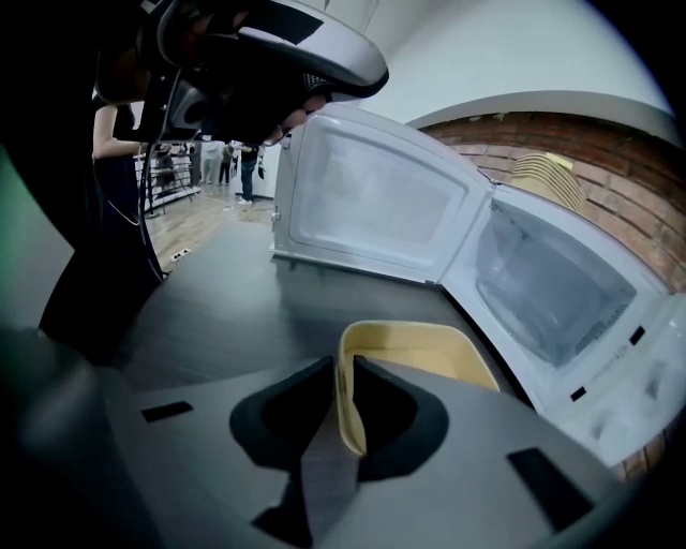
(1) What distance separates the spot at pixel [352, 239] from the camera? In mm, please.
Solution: 270
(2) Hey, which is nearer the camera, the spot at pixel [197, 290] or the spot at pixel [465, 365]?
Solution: spot at pixel [465, 365]
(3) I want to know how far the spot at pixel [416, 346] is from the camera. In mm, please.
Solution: 153
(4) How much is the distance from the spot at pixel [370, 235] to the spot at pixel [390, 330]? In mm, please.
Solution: 173
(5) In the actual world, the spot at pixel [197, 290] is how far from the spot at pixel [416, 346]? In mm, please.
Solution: 267
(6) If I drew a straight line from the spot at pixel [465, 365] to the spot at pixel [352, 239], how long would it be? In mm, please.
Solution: 238
